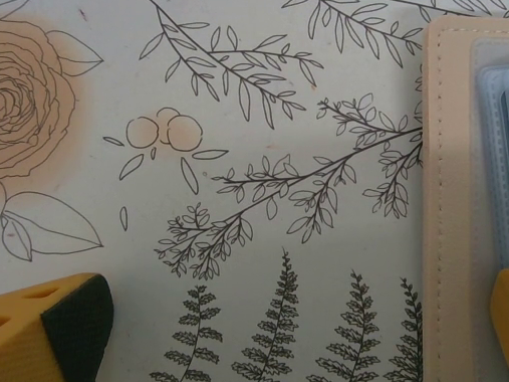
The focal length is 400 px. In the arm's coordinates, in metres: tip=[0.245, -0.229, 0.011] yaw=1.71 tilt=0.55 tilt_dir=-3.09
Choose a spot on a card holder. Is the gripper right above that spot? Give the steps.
Card holder: pixel (464, 258)
Going straight down, the gripper lands at: (298, 285)
Gap right in the picture ≈ 0.042 m
Gap up in the picture ≈ 0.006 m
Picture right, in the arm's axes = (cos(yaw), sin(yaw)) = (cos(1.71), sin(1.71)) = (-0.139, 0.990)
Picture up, in the arm's axes = (-sin(yaw), cos(yaw)) = (-0.990, -0.139)
Move = gap right × picture right + gap up × picture up = 0.042 × (-0.139, 0.990) + 0.006 × (-0.990, -0.139) = (-0.012, 0.041) m
New position = tip + move = (0.245, -0.229) + (-0.012, 0.041) = (0.233, -0.188) m
Distance to move = √((-0.012)² + 0.041²) = 0.043 m
Lined up (within 0.02 m)? 0.043 ≥ 0.02, so no
